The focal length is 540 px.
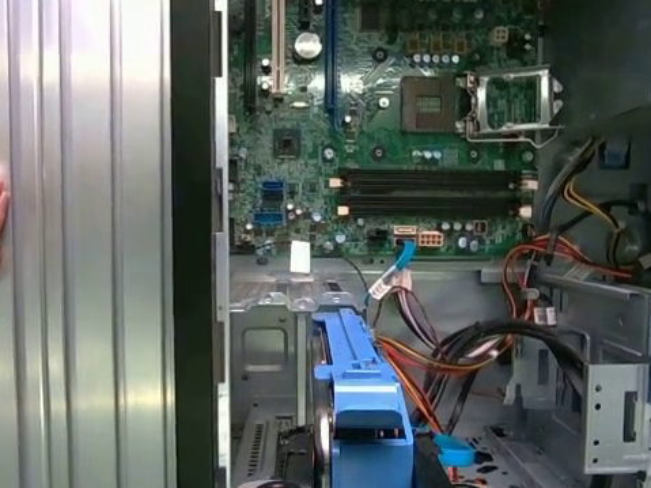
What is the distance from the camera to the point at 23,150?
0.425m

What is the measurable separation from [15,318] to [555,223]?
0.447m

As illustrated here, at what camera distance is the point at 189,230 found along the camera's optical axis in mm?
263

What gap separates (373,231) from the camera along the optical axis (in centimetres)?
41.6

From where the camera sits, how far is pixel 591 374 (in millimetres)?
289

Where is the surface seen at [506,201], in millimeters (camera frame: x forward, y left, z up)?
(426, -142, 33)

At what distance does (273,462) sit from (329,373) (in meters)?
0.217

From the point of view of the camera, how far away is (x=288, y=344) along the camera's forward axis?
1.443 feet

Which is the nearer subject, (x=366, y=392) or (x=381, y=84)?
(x=366, y=392)

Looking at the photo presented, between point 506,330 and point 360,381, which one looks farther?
point 506,330

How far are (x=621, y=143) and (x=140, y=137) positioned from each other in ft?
1.286

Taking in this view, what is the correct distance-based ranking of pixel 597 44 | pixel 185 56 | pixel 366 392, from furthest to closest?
pixel 597 44
pixel 185 56
pixel 366 392

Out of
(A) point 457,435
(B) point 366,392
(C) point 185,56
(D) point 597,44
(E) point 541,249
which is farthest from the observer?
(A) point 457,435

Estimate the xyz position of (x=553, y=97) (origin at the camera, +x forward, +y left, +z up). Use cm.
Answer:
(40.9, -17.2, 11.1)

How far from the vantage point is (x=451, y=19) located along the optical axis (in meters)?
0.423

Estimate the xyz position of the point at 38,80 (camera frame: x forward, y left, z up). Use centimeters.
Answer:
(42.4, 22.8, 13.0)

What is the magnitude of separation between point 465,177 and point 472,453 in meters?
0.219

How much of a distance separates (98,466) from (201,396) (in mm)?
237

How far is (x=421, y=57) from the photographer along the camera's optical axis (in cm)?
42.3

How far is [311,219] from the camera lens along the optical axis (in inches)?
16.61

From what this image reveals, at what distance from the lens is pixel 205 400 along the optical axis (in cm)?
26.6

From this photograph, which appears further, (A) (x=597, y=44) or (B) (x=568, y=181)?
(B) (x=568, y=181)

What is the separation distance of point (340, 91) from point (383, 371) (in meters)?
0.303
